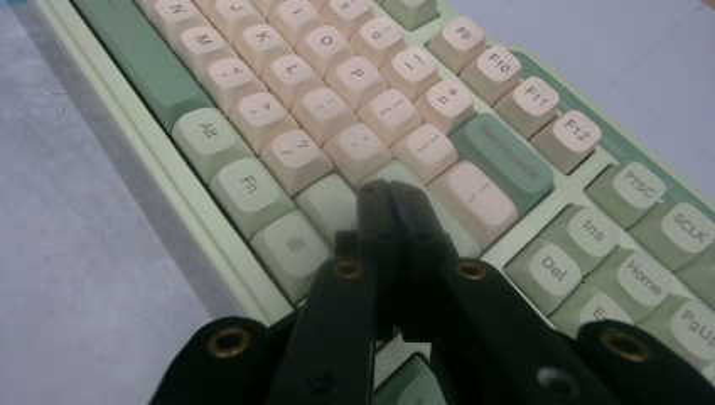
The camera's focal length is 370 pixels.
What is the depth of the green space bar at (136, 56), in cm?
13.1
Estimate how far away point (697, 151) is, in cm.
19.6
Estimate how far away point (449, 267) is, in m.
0.072
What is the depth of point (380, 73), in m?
0.139
